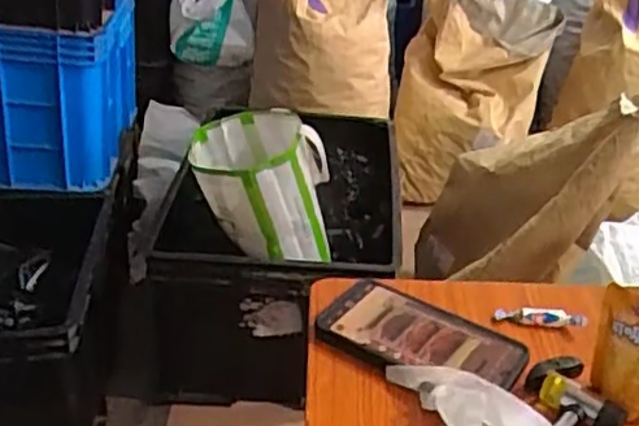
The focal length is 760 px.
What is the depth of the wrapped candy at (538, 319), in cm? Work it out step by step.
Edges: (493, 314), (585, 320)
Actual size parallel to the image plane ≈ 7.8 cm
Size in pixels = √((585 - 493)² + (320 - 314)²) = 92 px
Distance = focal length · actual size / size in pixels = 760 · 7.8 / 92 = 64.4 cm
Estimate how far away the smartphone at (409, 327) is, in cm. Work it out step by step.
Edges: (329, 304), (516, 383)
Actual size parallel to the image plane ≈ 16.1 cm
Size in pixels = √((516 - 329)² + (383 - 304)²) = 203 px
Distance = focal length · actual size / size in pixels = 760 · 16.1 / 203 = 60.3 cm
